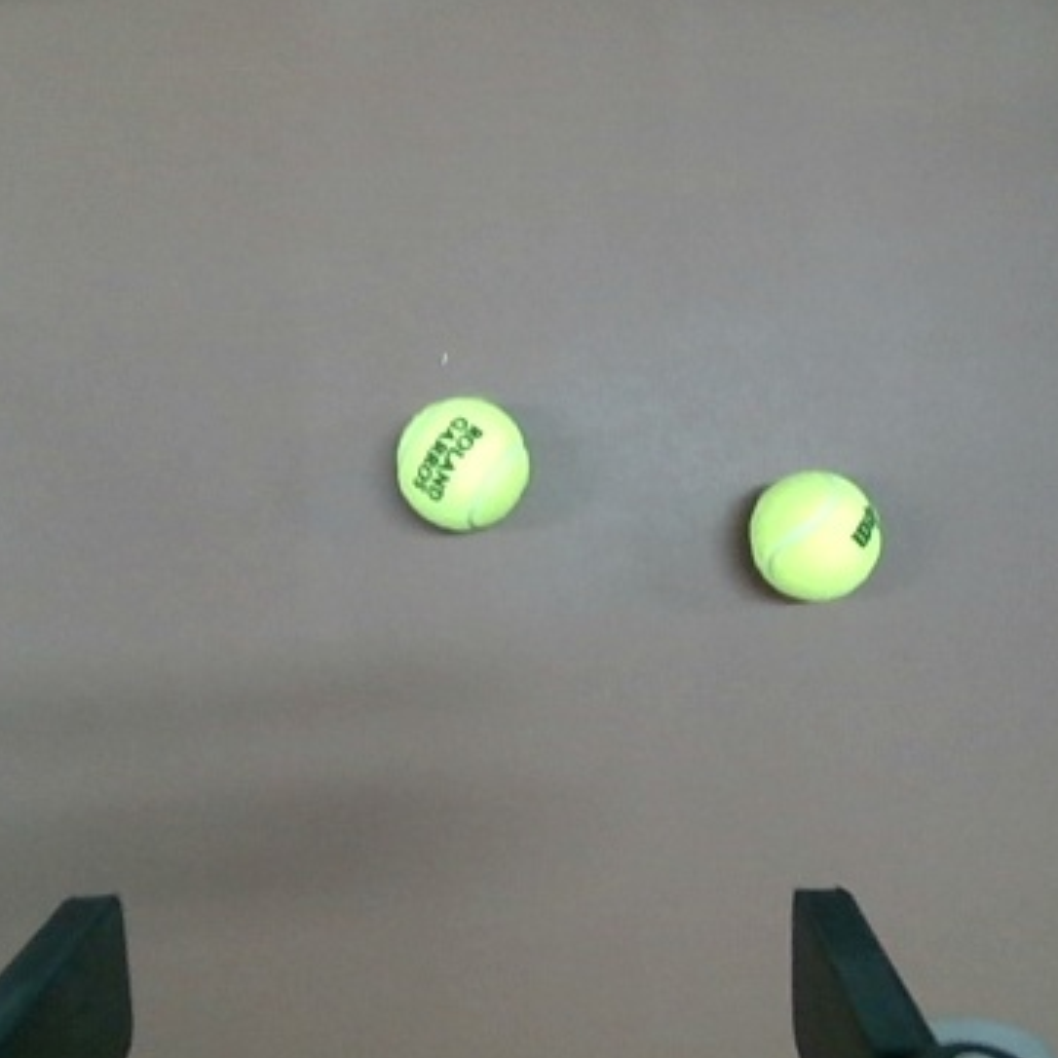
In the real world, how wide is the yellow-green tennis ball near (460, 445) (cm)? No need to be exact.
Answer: I'd say 7 cm.
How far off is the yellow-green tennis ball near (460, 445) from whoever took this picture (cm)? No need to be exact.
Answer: The camera is 57 cm from the yellow-green tennis ball near (460, 445).
